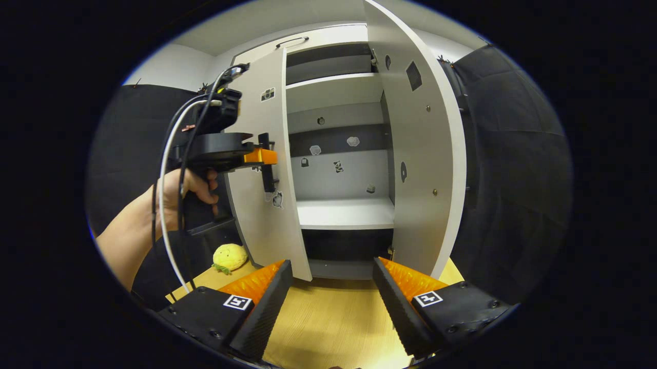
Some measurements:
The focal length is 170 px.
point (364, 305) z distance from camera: 37.2 centimetres
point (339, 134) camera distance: 58.4 centimetres
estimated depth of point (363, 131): 56.4 centimetres
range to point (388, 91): 26.5 centimetres
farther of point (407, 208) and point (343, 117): point (343, 117)
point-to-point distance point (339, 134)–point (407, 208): 43.5 centimetres
